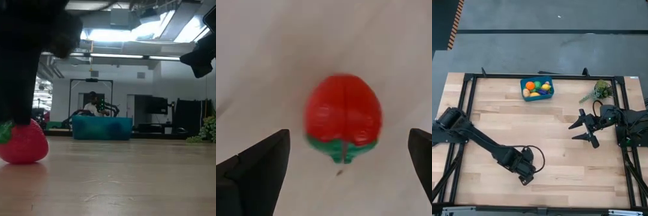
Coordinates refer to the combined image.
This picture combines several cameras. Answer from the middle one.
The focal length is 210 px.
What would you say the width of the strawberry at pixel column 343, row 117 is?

Close to 0.044m.

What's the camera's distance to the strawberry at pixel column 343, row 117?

0.098m, roughly.

